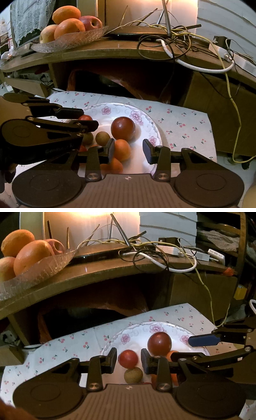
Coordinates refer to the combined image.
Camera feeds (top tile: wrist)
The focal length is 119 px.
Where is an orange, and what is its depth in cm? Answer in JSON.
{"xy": [121, 149], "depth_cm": 16.1}
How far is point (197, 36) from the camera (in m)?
0.200
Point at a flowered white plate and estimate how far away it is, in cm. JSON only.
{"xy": [153, 125], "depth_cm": 19.1}
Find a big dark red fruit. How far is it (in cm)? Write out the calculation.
Location: (122, 129)
Endpoints: (111, 126), (135, 130)
Size in the image = sqrt((135 - 111)^2 + (130 - 126)^2) = 24 px
Actual size: about 4.0 cm
Distance from the camera = focal length * actual size / size in the image = 119 * 4.0 / 24 = 19.8 cm
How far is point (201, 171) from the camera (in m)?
0.054
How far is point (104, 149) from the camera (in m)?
0.102
